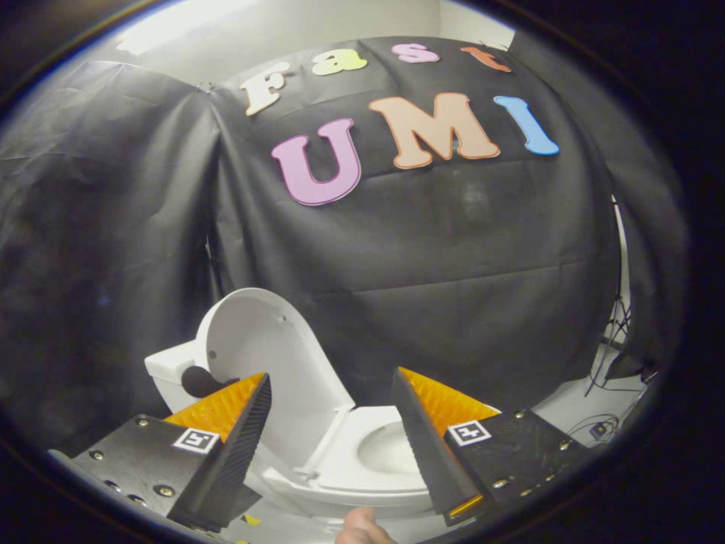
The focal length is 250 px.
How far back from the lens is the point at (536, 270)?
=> roughly 68.6 cm
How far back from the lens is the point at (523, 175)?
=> roughly 66.3 cm
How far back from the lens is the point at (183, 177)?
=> roughly 77.1 cm
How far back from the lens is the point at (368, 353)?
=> roughly 87.6 cm
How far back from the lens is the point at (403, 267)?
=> roughly 81.3 cm
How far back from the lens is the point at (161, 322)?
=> roughly 66.8 cm
